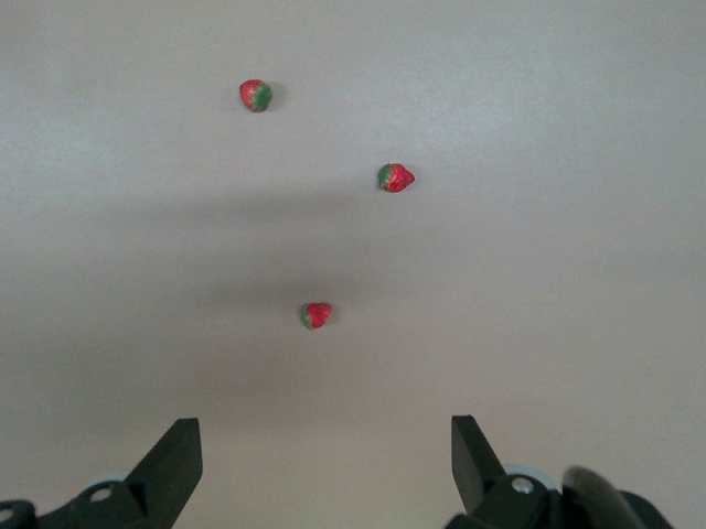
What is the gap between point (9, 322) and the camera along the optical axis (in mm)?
562

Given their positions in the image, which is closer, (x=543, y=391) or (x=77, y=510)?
(x=77, y=510)

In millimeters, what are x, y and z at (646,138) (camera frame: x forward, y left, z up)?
(466, -321, 141)

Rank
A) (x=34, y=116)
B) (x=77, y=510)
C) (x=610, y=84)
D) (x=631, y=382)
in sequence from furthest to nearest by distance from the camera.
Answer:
(x=631, y=382), (x=34, y=116), (x=610, y=84), (x=77, y=510)

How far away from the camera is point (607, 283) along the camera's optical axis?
511mm

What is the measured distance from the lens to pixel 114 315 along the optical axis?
552 mm

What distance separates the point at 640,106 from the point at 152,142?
21.54 inches

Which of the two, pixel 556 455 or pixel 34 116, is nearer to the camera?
pixel 34 116

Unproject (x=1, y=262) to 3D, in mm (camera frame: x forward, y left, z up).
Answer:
(541, 453, 4)

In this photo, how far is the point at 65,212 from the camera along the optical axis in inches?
20.46

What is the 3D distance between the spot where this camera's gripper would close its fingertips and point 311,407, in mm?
433

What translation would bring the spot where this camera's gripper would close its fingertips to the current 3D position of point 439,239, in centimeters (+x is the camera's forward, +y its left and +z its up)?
(34.4, -11.0, 9.1)

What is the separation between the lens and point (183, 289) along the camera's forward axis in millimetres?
539

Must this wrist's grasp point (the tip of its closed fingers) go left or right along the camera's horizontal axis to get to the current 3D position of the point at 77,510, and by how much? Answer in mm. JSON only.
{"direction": "left", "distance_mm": 54}

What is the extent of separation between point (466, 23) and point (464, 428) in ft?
1.458

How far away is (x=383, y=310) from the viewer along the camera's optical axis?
1.751 feet

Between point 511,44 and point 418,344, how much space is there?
35.8 centimetres

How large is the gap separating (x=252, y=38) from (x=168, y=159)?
16.7 cm

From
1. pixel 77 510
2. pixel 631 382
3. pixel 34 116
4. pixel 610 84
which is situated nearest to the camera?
pixel 77 510

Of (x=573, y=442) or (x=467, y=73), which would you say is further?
(x=573, y=442)

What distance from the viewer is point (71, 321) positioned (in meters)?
0.557

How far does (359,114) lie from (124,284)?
1.188 feet

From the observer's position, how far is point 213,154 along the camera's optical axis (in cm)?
49.5

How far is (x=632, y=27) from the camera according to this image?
439 mm

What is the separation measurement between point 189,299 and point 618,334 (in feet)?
1.772

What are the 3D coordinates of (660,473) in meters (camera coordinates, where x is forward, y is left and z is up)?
(0.575, -0.414, -0.282)

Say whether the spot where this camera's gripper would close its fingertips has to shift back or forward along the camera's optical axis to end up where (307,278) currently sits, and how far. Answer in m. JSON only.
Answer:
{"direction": "forward", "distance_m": 0.364}
